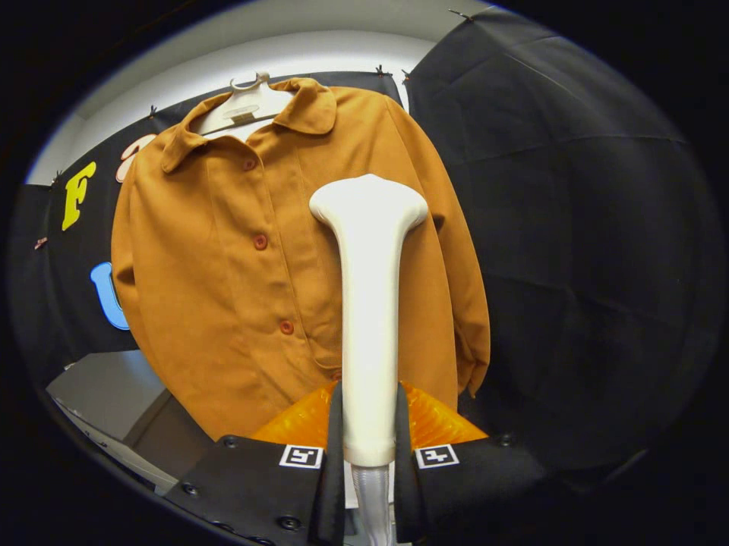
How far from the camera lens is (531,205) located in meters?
0.479

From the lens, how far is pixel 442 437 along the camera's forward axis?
75 millimetres

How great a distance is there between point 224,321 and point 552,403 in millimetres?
718

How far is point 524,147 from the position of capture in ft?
1.440

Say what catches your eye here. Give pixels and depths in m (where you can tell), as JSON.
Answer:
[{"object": "clear hose", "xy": [373, 500]}, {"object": "white hanger", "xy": [244, 106]}, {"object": "grey counter", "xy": [108, 390]}, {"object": "garment steamer", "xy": [368, 303], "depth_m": 0.135}, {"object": "shirt", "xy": [222, 288], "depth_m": 0.235}]

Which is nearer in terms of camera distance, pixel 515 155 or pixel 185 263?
pixel 185 263

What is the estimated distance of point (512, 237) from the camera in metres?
0.561

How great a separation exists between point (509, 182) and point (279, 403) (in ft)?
2.343

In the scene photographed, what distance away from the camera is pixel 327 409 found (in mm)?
103

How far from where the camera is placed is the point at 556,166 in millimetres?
369

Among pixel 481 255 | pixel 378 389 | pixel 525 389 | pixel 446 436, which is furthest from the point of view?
pixel 481 255

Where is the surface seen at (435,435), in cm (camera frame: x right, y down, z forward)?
(2.9, 7.6, 7.7)

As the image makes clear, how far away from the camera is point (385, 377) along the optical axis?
117 millimetres

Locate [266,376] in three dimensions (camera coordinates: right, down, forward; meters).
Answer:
(-0.106, 0.127, 0.232)

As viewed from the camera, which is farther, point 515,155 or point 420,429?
point 515,155

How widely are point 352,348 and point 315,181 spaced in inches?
7.91

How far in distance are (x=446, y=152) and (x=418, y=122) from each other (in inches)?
12.19

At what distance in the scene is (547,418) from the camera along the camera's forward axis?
398 mm
